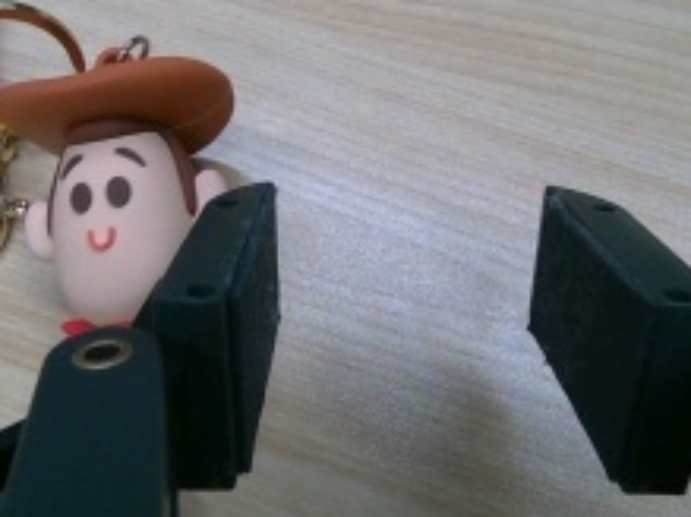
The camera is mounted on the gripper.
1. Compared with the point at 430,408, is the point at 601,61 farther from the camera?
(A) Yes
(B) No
A
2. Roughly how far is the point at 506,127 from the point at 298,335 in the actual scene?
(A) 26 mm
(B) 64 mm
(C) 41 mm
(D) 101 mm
B
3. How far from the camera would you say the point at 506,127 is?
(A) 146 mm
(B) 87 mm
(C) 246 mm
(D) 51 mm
A
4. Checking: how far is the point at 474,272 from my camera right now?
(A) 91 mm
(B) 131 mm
B
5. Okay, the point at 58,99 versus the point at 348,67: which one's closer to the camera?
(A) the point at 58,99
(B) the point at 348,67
A
